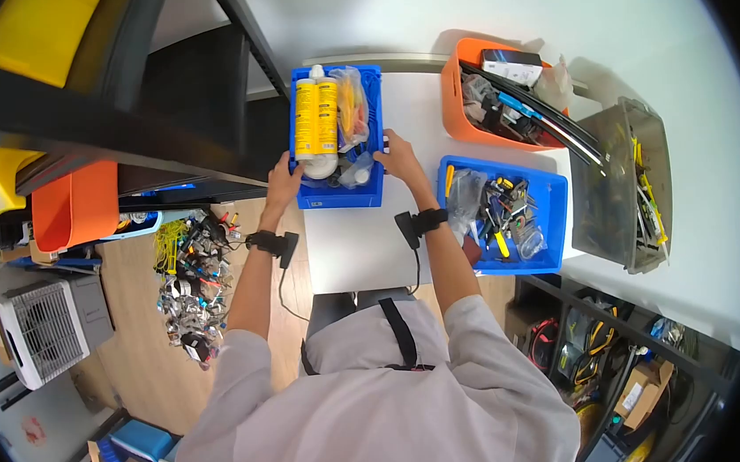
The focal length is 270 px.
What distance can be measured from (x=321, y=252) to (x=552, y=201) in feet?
2.375

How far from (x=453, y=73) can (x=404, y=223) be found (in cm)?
40.1

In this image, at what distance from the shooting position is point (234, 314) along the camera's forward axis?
1.267 ft

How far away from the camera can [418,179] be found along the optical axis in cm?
45.9

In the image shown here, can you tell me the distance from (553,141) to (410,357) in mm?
718

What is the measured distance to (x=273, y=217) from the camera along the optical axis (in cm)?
46.6

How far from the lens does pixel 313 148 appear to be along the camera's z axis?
52.6 centimetres

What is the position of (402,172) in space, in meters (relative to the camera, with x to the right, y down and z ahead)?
(0.057, -0.103, 0.467)

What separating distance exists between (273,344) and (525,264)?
4.667 feet

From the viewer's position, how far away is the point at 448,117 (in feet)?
2.072

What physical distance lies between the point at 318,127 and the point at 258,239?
0.832ft

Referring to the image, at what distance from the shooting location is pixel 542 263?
747mm

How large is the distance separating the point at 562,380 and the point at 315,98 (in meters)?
1.606

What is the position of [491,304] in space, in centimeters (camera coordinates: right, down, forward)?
(79.3, 47.7, 159.9)

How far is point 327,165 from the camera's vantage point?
0.571 meters

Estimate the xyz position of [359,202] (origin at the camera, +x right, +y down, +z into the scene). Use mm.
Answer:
(-25, -68, 647)

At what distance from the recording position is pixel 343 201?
0.645m

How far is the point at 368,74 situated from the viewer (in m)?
0.510
